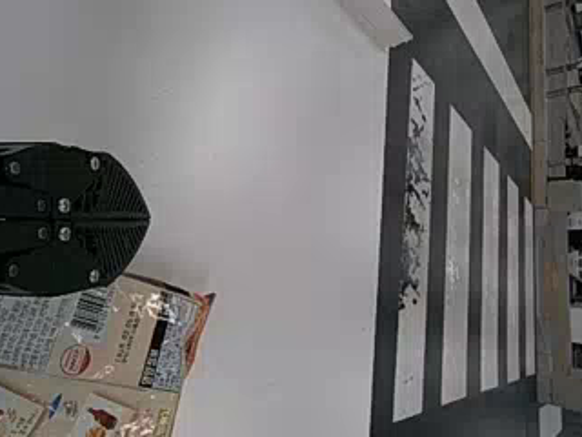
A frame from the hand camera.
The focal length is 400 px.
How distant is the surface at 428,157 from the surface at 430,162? It comes to 0.04 meters.
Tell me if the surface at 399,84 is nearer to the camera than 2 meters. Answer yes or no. no
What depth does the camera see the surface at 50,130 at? Estimated at 0.25 meters.
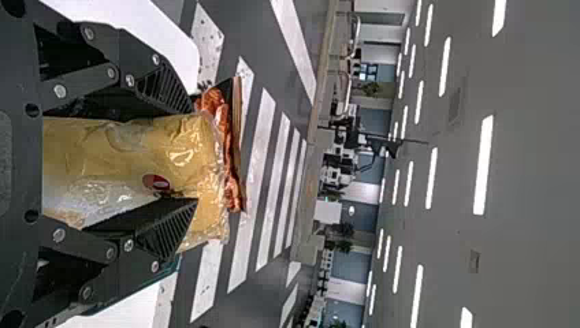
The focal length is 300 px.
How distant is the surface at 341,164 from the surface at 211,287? It comes to 7.22 meters.
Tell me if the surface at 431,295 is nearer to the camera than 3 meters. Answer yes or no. no
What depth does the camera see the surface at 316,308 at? Estimated at 11.29 meters.
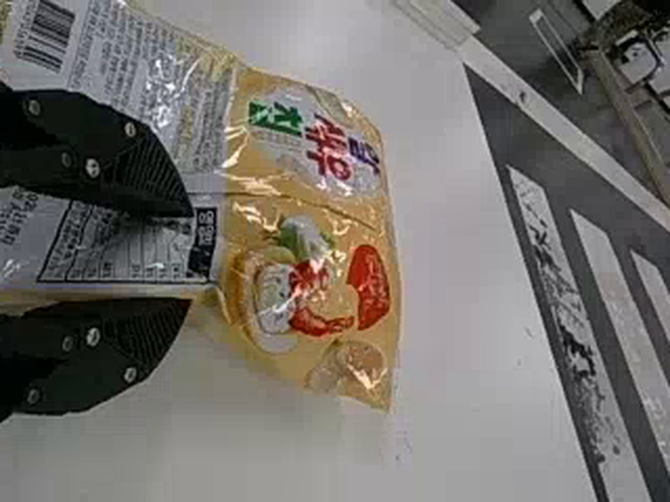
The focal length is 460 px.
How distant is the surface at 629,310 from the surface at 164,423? It comes to 3.45 meters.
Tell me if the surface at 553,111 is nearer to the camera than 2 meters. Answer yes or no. no
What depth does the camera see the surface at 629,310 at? Estimated at 2.99 meters.
